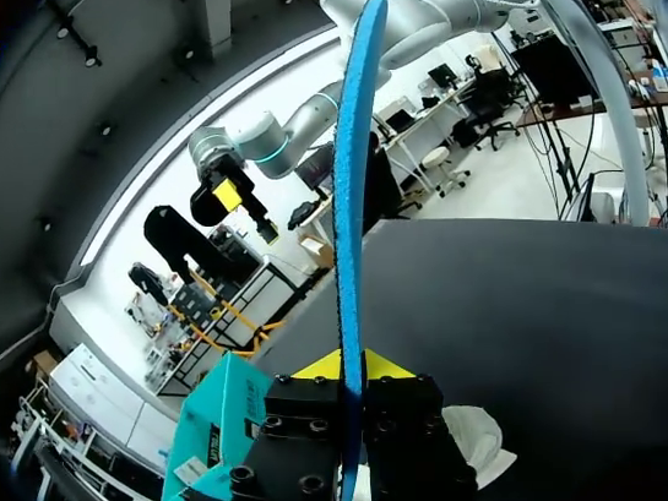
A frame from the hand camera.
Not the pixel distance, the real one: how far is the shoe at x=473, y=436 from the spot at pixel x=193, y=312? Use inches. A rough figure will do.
Just about 116 in.
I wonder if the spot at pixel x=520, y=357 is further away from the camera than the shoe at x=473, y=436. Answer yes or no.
Yes
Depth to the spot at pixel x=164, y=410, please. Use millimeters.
That's 2290 mm.
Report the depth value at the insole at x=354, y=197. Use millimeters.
Maybe 69 mm.
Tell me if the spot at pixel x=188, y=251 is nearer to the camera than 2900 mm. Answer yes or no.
Yes
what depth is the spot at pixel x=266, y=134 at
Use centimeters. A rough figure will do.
The spot at pixel x=266, y=134 sits about 52 cm away.
